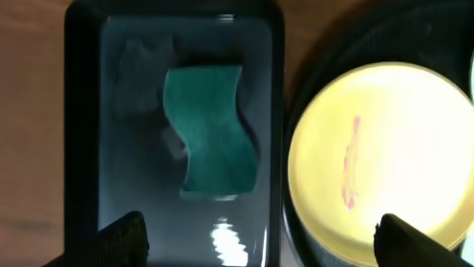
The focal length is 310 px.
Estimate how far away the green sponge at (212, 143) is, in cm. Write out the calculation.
Physical span ≈ 11.6 cm
Opposite edges: (198, 66), (222, 197)
Apparent span = √((222 − 198)² + (197 − 66)²) = 133 px
Depth = focal length × physical span / apparent span = 310 × 11.6 / 133 = 27.0 cm
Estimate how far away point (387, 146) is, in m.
0.30
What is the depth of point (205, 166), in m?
0.27
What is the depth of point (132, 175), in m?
0.30
